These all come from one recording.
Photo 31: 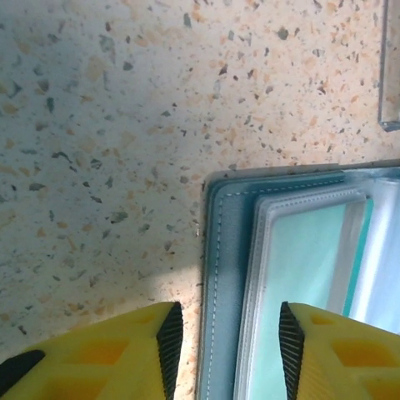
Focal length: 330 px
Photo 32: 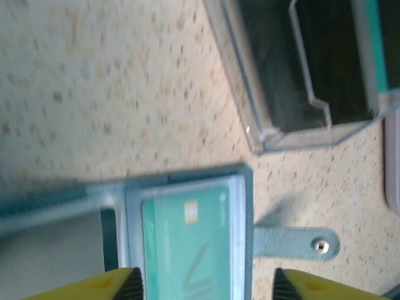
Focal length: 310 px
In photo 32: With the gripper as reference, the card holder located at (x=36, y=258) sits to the left.
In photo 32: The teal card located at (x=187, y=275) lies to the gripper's left.
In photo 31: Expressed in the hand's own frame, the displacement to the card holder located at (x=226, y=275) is 0.001 m left, 0.003 m up and 0.015 m forward.
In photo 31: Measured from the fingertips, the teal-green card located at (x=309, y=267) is 0.039 m away.
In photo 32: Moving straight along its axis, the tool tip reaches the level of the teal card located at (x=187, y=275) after 0.054 m.
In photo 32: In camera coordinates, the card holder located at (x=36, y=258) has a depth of 0.122 m.
